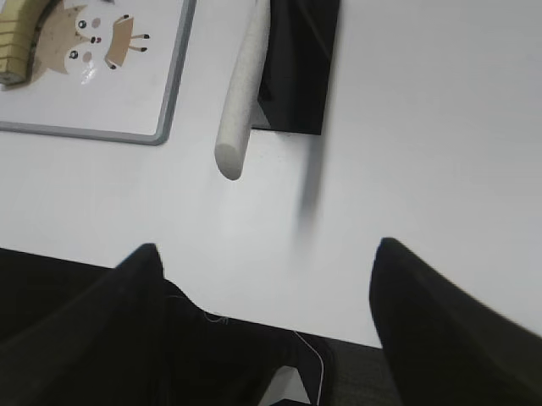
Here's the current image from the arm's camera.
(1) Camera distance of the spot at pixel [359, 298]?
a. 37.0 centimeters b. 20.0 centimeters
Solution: a. 37.0 centimeters
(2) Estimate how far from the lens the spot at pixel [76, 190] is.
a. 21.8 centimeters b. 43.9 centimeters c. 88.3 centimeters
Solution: b. 43.9 centimeters
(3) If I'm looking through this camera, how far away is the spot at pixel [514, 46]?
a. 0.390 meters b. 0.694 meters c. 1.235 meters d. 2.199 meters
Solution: a. 0.390 meters
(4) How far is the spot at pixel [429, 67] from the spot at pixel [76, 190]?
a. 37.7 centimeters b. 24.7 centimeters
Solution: a. 37.7 centimeters
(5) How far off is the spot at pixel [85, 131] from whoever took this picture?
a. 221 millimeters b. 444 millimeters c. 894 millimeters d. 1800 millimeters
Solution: b. 444 millimeters
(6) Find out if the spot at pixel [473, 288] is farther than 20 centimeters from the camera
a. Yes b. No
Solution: a. Yes
